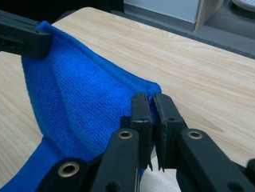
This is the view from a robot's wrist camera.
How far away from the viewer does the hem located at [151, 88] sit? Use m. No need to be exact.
0.11 metres

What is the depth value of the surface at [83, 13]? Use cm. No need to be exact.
51 centimetres

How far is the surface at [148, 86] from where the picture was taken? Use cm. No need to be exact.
11 centimetres

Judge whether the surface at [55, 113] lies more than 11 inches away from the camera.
Nope

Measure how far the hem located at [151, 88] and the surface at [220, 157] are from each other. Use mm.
64 millimetres

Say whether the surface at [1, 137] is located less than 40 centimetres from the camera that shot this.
Yep

